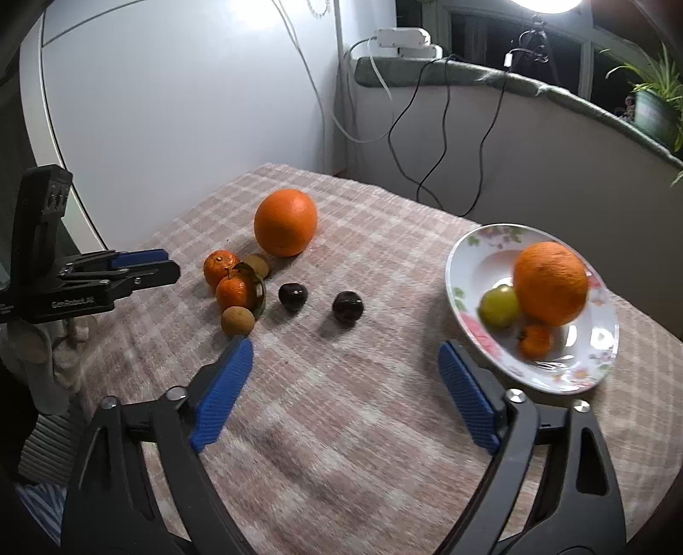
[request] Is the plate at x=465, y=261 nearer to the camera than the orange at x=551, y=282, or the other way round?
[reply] The orange
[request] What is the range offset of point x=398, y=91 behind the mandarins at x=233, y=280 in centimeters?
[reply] 27 centimetres
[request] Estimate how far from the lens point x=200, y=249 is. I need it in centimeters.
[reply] 29 centimetres
